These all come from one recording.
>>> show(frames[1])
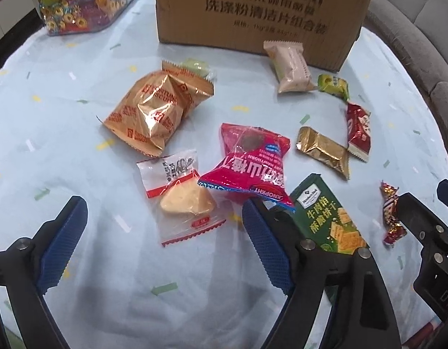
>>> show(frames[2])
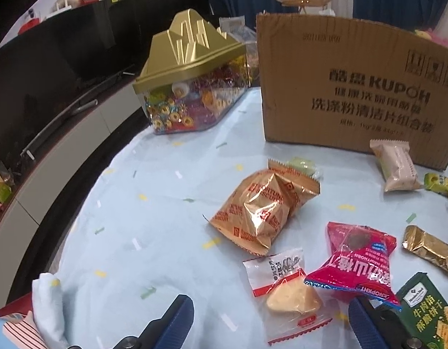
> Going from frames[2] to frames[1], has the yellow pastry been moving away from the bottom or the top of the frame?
the bottom
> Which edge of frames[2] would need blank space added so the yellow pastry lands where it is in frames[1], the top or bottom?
bottom
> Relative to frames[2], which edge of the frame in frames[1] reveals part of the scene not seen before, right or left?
right
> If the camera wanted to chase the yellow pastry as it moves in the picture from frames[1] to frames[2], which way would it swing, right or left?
right
